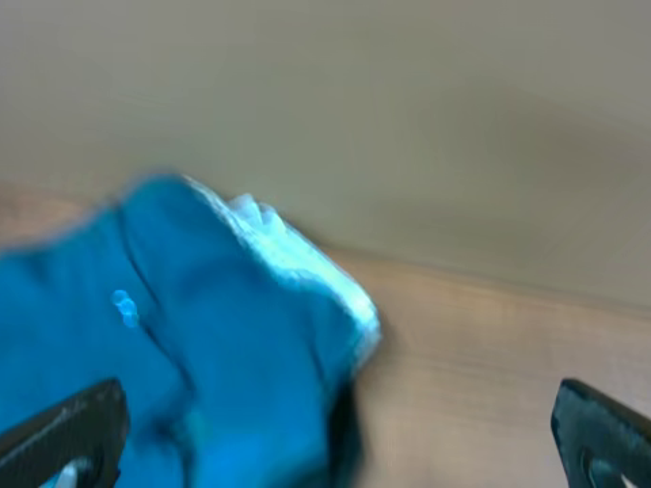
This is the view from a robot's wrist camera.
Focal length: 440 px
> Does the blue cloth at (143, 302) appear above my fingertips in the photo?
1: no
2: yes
2
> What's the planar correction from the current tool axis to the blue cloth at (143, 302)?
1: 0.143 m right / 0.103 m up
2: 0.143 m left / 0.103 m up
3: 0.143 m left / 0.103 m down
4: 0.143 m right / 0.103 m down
3
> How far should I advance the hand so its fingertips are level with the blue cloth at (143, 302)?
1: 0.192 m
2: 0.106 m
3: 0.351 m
1
